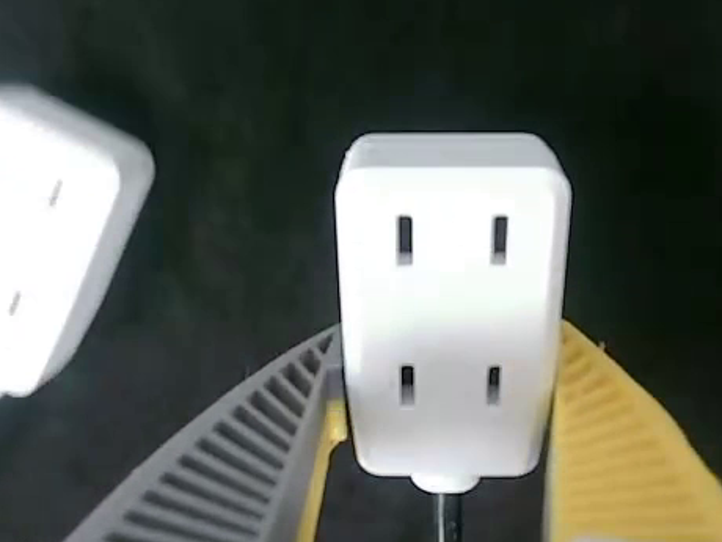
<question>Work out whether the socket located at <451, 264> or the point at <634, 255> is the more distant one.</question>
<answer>The point at <634, 255>.</answer>
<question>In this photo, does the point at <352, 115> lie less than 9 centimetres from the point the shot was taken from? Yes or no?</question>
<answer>No.</answer>
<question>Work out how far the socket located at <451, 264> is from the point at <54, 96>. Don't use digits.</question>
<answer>Nine centimetres.</answer>
